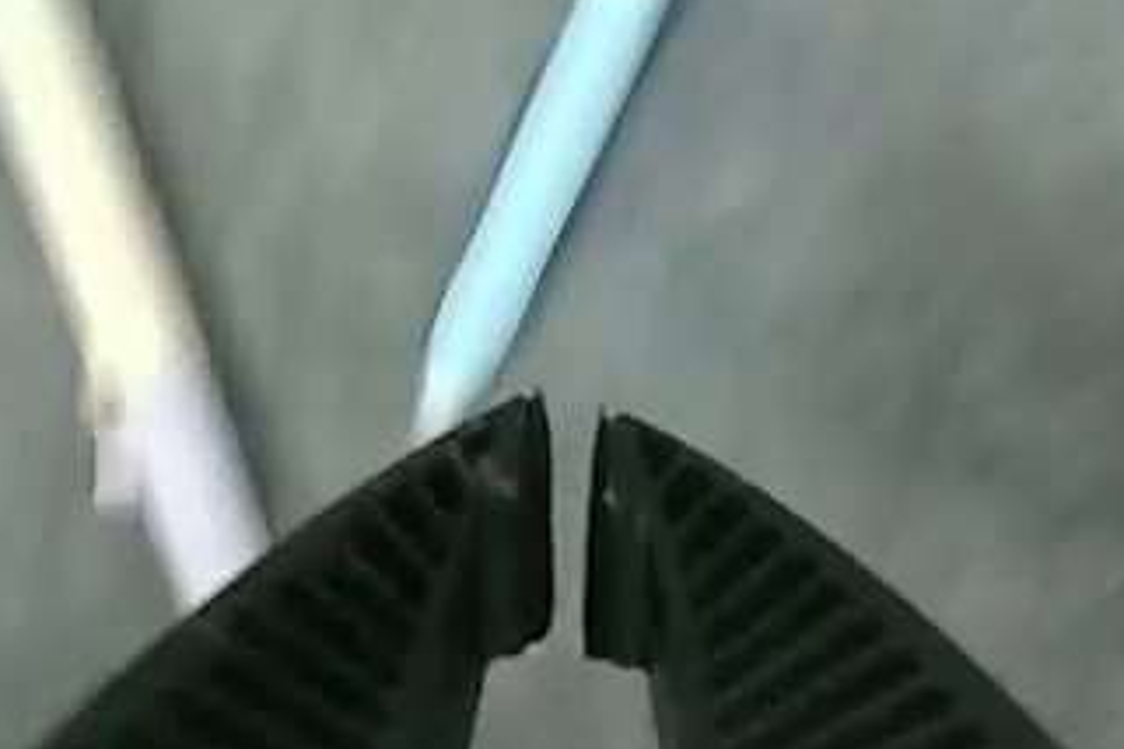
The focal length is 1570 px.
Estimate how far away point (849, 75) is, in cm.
22.1
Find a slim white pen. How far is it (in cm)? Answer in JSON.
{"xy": [173, 460], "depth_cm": 20.9}
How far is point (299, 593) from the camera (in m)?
0.10
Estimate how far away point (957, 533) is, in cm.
23.1
